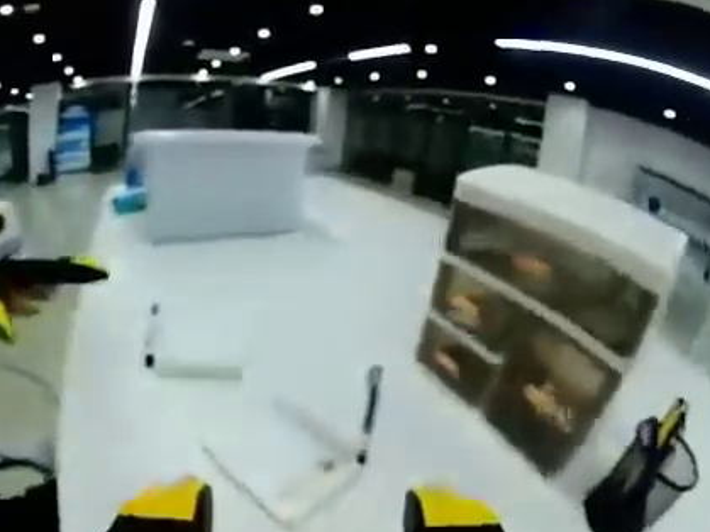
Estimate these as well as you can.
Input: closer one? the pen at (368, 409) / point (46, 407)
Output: the pen at (368, 409)
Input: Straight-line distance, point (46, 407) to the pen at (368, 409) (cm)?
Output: 182.2 centimeters
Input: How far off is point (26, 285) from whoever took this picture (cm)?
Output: 27.2 centimeters
